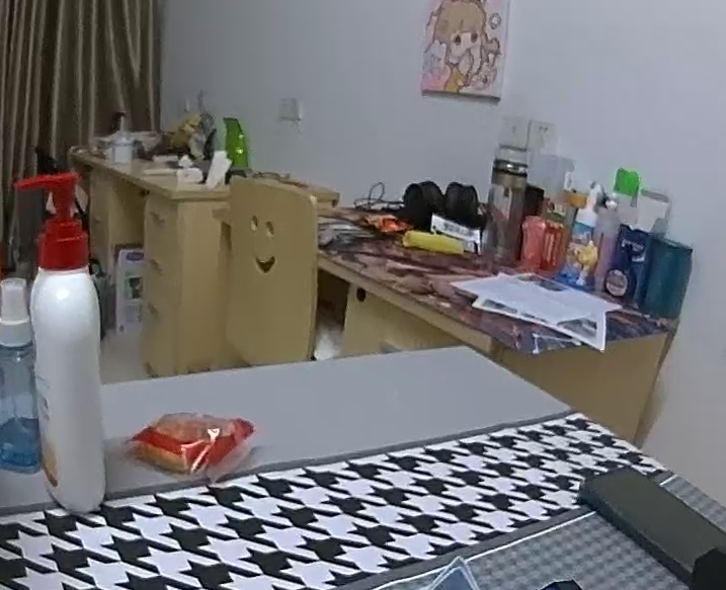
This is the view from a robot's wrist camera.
which is nearer, the wooden chair seen at (264, 267) or pixel (126, 141)
the wooden chair seen at (264, 267)
How far back from the lens is pixel (356, 252)?
1.166 meters
Is pixel (650, 507) more in the foreground than pixel (381, 251)? True or false?
true
